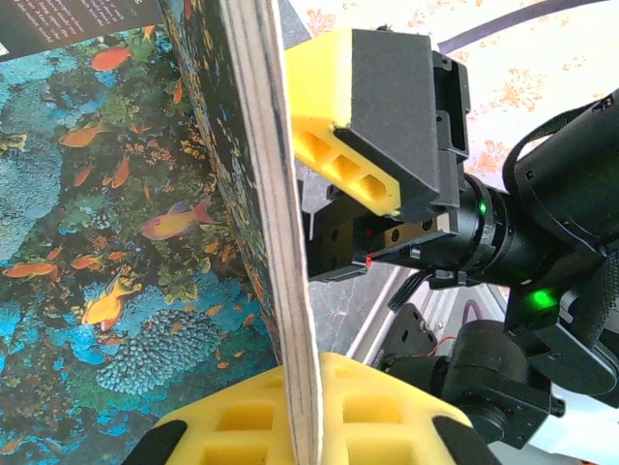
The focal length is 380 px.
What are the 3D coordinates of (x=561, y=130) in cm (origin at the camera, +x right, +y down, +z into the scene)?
(11.3, -4.5, 16.6)

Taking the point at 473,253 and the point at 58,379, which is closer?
the point at 473,253

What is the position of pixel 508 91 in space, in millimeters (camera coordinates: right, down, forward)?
(250, -174, 464)

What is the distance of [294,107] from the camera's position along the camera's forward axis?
0.351 feet

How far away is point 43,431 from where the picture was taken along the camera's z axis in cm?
19.5

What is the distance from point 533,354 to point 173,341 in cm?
21.2

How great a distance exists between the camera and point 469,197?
170 millimetres

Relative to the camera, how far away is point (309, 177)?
396 mm

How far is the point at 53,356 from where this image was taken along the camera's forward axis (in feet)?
0.676

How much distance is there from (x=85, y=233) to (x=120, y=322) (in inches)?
2.30

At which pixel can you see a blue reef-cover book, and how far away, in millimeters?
(87, 242), 233 millimeters

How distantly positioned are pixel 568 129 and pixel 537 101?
0.359 metres

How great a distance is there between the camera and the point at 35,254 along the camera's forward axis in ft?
0.702

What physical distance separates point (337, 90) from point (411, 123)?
2.5 cm

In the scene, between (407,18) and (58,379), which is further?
(407,18)

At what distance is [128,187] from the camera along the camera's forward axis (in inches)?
10.17

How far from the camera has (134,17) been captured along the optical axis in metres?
0.295

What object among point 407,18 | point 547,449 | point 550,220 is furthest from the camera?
point 407,18

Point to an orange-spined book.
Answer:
(271, 194)
